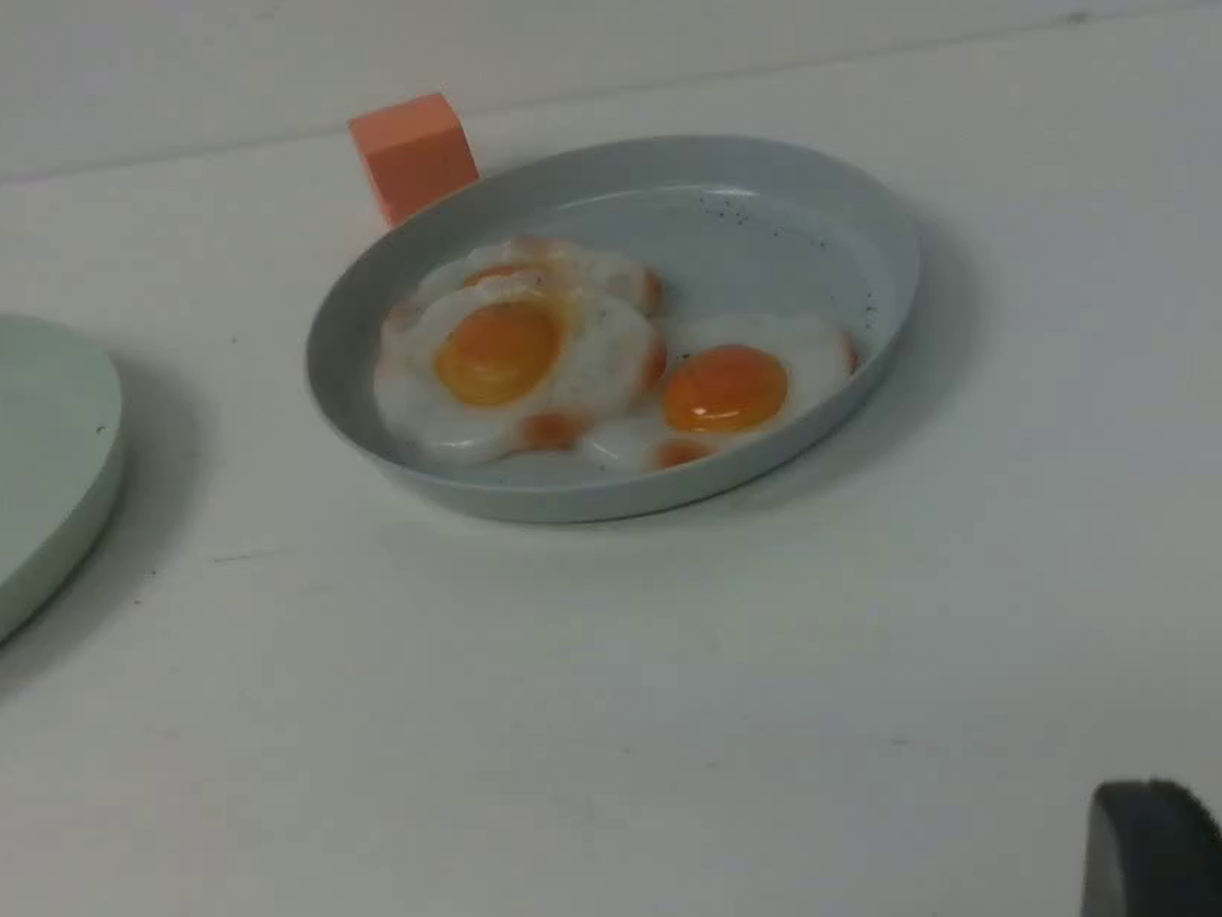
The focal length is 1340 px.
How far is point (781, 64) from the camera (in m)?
0.55
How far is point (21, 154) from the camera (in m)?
0.57
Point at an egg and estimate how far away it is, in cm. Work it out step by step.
Position in the image: (501, 363)
Edges: (374, 388), (661, 340)
Apparent size = √((661 − 374)² + (388 − 340)²) = 291 px
Real size ≈ 9.2 cm
Depth = focal length × real size ÷ apparent size = 1340 × 9.2 ÷ 291 = 42.4 cm
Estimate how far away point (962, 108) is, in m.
0.50
